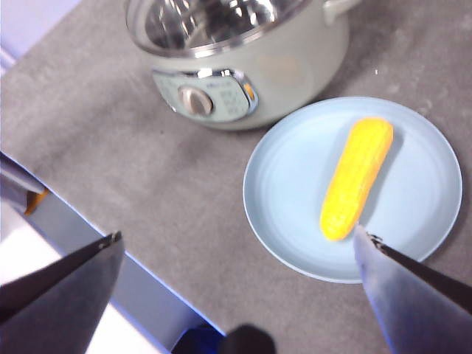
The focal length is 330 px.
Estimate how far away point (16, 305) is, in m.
0.067
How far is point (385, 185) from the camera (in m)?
0.327
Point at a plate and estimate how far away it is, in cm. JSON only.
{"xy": [287, 185], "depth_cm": 36.1}
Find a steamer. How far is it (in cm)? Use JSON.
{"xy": [243, 60], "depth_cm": 31.1}
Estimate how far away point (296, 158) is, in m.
0.374
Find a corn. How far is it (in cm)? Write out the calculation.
Position in the image: (358, 178)
Endpoints: (327, 238), (378, 118)
Size in pixels = √((378 − 327)² + (238 − 118)²) = 130 px
Actual size ≈ 12.9 cm
Depth = focal length × actual size / size in pixels = 330 × 12.9 / 130 = 32.7 cm
